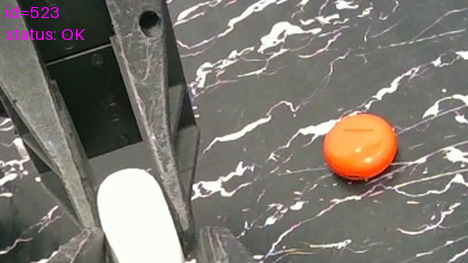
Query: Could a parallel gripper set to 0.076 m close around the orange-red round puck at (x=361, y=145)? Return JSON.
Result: {"value": true}
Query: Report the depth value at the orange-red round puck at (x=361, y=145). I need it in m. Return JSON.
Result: {"value_m": 0.345}
